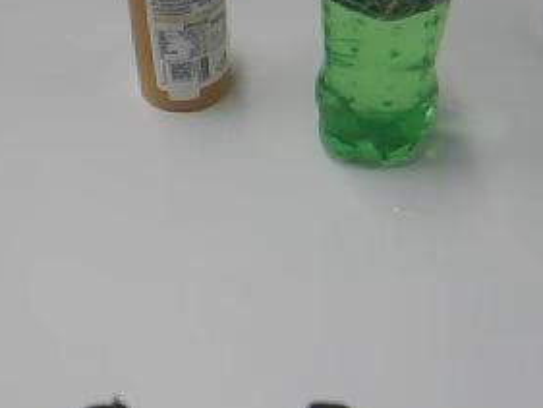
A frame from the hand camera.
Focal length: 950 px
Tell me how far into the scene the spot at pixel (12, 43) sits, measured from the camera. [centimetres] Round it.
56 cm
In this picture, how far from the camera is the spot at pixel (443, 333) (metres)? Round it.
0.41 m
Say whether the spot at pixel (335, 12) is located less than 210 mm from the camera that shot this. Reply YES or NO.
NO
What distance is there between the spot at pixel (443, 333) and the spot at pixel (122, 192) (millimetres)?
172 mm
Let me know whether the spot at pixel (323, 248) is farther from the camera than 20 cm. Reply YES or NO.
YES
